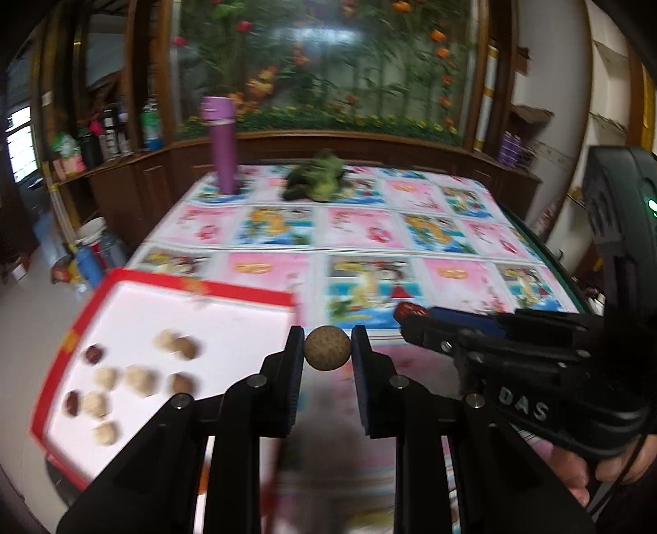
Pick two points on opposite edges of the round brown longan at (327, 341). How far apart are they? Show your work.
Real size ≈ 2.0 cm
Edge pixels: (327, 325), (327, 371)
Size in pixels = 371 - 325 = 46 px
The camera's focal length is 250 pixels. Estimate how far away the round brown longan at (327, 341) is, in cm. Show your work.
Depth = focal length × real size / size in pixels = 250 × 2.0 / 46 = 10.9 cm
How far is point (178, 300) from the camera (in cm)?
26.4
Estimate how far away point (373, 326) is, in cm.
26.6
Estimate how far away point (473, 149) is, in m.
1.219
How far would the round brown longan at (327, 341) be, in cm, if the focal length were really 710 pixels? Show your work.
Depth = focal length × real size / size in pixels = 710 × 2.0 / 46 = 30.9 cm
